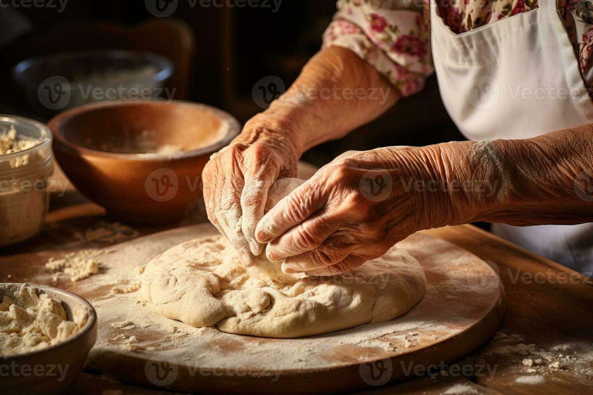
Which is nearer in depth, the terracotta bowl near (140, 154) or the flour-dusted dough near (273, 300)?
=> flour-dusted dough
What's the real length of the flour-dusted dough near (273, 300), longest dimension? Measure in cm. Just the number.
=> 23.9
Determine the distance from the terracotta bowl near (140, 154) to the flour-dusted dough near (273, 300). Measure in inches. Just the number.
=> 12.1
